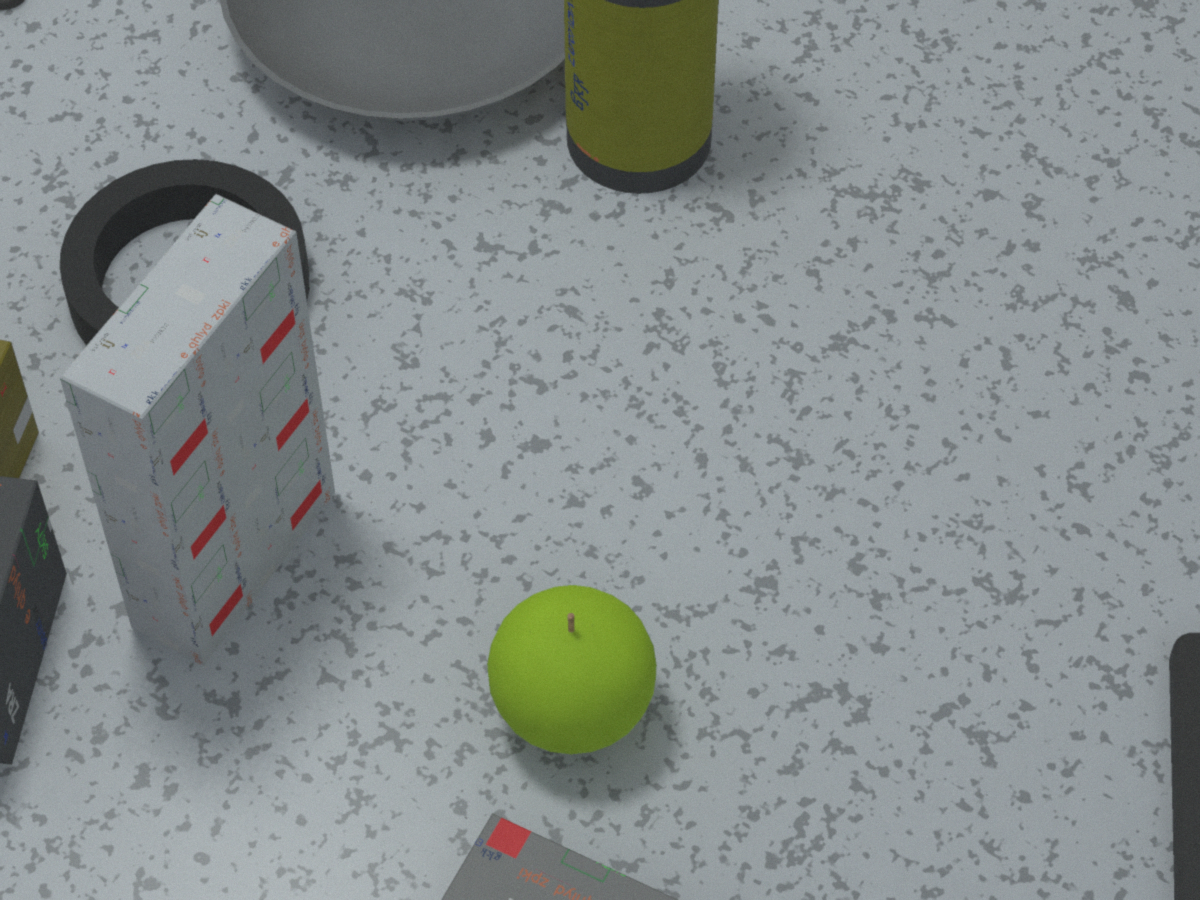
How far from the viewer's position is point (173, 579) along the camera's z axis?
1.01 meters

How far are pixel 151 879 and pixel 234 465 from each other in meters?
0.16

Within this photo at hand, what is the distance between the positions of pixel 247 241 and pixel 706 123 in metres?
0.29

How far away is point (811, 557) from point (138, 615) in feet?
0.89

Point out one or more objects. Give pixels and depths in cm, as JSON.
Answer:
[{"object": "box", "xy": [204, 427], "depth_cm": 96.4}]

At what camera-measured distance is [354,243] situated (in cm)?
117.8

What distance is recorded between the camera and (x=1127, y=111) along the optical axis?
1.22m

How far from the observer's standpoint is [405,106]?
3.969 ft

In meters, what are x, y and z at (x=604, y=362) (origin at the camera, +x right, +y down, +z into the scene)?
(0.002, -0.037, 1.141)

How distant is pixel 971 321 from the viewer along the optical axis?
115.4 centimetres

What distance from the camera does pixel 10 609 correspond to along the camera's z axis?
1008mm

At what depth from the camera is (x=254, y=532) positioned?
104.6 cm

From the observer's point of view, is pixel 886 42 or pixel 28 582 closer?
pixel 28 582

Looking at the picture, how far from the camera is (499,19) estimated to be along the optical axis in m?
1.25

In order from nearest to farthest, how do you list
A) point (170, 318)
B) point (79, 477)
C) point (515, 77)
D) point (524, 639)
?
point (170, 318) → point (524, 639) → point (79, 477) → point (515, 77)

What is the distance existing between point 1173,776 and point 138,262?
0.49 m

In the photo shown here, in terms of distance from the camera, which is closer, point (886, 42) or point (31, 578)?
point (31, 578)

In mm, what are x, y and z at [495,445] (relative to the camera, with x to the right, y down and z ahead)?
(-44, -2, 1117)
